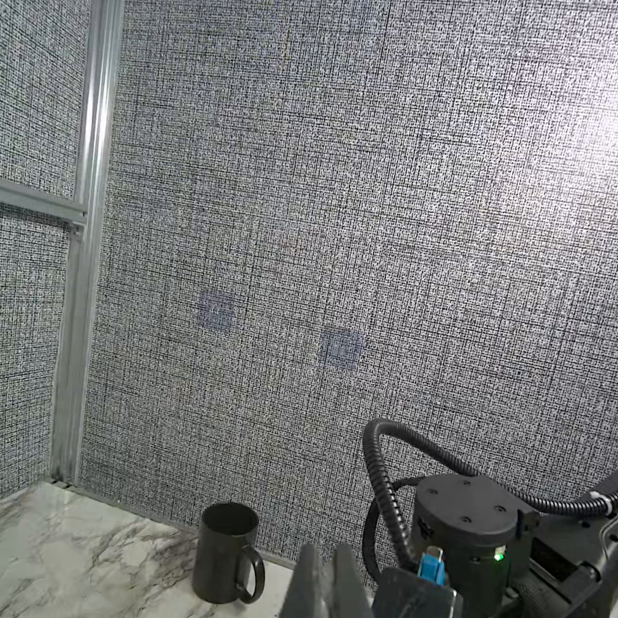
What does the black mug measure across?
8.0 centimetres
